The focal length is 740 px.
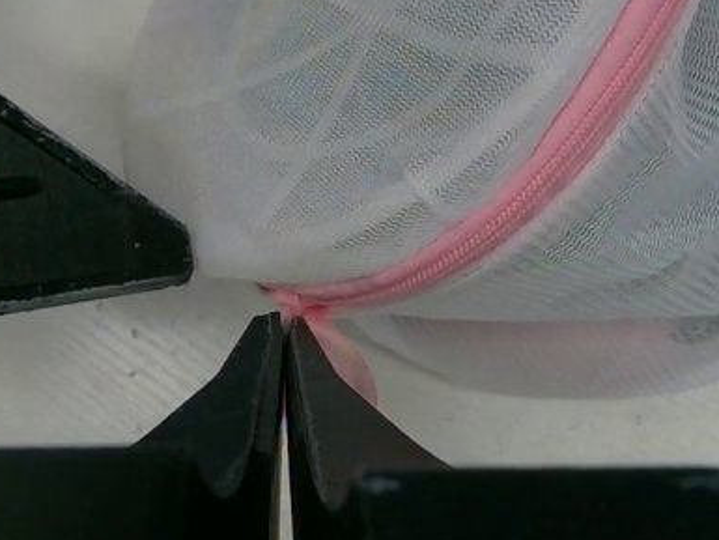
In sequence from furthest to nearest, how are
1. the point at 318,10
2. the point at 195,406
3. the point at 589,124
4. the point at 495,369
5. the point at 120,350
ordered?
the point at 120,350 > the point at 495,369 > the point at 318,10 > the point at 589,124 > the point at 195,406

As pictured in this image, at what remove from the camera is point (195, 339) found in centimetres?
27.6

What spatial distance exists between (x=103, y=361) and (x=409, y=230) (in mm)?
185

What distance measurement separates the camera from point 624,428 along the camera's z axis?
10.20 inches

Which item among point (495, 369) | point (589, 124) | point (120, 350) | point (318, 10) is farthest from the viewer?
point (120, 350)

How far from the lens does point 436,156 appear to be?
0.435ft

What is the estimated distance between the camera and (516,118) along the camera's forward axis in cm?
12.8

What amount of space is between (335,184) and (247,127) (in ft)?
0.094

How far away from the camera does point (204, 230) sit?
0.156m

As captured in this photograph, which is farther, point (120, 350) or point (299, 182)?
point (120, 350)

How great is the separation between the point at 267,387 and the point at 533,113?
0.212ft

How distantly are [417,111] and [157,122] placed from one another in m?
0.073

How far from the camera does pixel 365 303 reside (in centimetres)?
14.4

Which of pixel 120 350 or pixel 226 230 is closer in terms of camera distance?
pixel 226 230

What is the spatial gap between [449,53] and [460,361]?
0.477 ft

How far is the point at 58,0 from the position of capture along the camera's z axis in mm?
292

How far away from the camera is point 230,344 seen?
0.275 metres

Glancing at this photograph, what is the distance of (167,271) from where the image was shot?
154 mm

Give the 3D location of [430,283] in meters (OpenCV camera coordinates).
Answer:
(0.013, 0.002, 0.138)

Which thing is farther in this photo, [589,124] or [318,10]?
[318,10]

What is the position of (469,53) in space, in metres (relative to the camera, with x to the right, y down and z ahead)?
(0.020, -0.039, 0.132)

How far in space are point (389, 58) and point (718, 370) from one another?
0.573 feet

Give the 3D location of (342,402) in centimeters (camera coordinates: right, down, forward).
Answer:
(-0.2, 1.8, 10.0)
